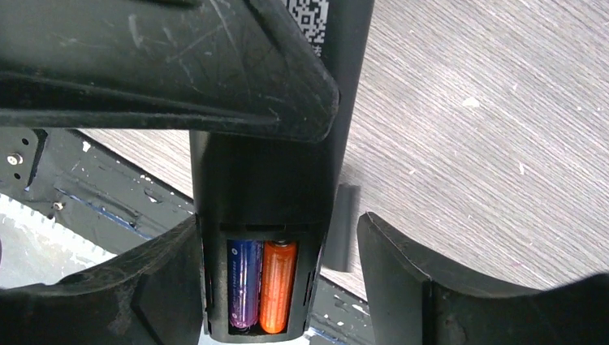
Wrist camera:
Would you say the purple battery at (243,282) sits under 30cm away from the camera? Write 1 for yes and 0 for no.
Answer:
1
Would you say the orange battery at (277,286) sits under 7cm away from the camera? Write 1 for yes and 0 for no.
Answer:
0
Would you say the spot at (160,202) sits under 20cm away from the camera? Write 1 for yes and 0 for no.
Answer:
0
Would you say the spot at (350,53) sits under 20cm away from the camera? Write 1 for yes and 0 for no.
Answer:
1
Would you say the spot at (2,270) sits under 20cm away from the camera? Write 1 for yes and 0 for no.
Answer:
0
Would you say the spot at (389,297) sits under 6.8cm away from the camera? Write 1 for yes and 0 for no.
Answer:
0
